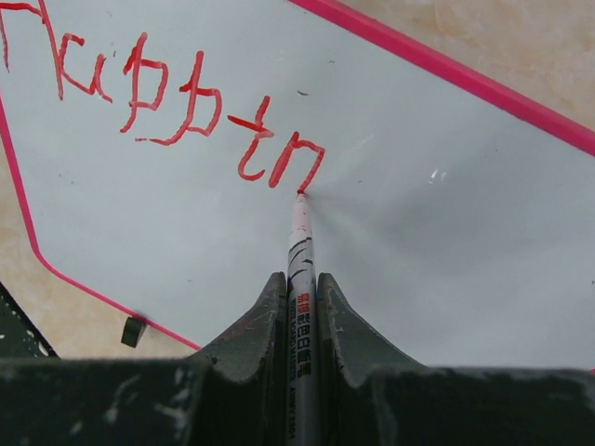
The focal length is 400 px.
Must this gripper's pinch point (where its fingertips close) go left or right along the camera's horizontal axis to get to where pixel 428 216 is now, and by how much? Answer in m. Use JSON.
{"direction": "right", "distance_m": 0.053}

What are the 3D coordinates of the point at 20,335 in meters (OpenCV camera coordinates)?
(-0.247, 0.101, 0.368)

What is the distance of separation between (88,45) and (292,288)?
5.78 inches

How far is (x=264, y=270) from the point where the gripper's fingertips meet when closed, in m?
0.090

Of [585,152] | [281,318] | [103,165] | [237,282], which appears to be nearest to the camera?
[281,318]

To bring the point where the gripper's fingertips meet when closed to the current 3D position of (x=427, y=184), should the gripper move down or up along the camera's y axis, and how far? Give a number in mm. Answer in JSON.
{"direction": "up", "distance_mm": 37}

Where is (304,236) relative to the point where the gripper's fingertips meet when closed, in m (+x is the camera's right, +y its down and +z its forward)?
(-0.001, -0.016, 0.006)

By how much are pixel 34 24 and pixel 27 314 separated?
0.916 feet

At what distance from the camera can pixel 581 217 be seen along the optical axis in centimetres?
14.5

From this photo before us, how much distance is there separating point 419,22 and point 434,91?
25.9 cm

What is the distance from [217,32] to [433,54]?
0.081m

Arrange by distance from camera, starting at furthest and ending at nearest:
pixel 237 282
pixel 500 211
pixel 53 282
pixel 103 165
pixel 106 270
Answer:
pixel 53 282 → pixel 106 270 → pixel 237 282 → pixel 103 165 → pixel 500 211

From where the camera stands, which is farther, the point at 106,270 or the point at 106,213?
the point at 106,270

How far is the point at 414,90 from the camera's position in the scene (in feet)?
0.459

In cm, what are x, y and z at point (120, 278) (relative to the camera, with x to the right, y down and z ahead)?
(-13.2, 4.1, 30.5)

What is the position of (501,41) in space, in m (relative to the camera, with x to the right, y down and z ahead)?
(0.181, -0.161, 0.346)

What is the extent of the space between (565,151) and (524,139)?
0.047ft

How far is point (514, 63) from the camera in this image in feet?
1.132

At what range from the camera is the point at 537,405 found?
31mm

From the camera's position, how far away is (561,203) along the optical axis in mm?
145

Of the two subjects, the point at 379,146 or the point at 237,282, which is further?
the point at 237,282

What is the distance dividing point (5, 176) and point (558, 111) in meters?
0.498

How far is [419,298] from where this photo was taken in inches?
7.96

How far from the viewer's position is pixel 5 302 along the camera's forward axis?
0.369m

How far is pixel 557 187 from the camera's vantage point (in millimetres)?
141

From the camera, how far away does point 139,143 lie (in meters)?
0.209

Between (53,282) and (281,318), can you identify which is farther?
(53,282)
